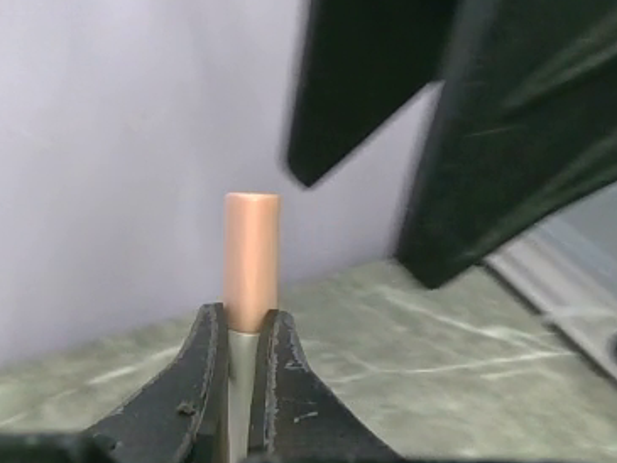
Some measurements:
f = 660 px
Give the depth of the spot at (158, 254) relative to the camera. Measure in centimeters. Answer in JSON.
=> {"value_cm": 48.5}
Camera distance of the spot at (289, 266) in centimeters? Answer in JSON.
=> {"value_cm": 54.4}
nearer the camera? the spot at (342, 43) or the spot at (198, 294)
Answer in JSON.
=> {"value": "spot at (342, 43)"}
closer one? the spot at (264, 166) / the spot at (470, 240)
Answer in JSON.
=> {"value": "spot at (470, 240)"}
Depth estimate for the spot at (600, 284), please. Measure in centimeters. Answer in JSON.
=> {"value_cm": 51.1}
